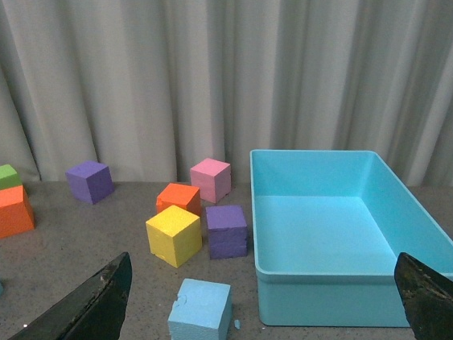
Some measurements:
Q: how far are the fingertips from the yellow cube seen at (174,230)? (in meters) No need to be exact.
Approximately 0.38 meters.
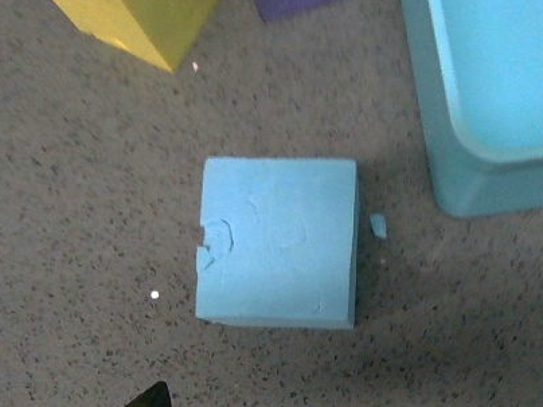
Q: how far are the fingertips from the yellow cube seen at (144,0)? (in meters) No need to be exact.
Approximately 0.21 meters.
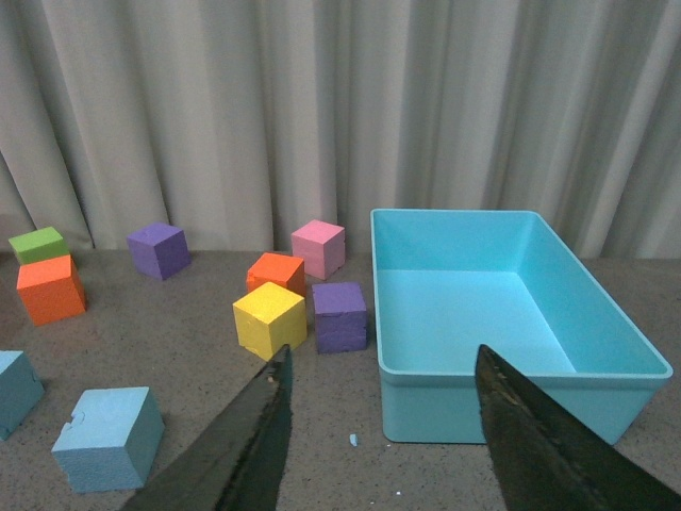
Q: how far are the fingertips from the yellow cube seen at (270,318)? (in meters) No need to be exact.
Approximately 0.37 meters.
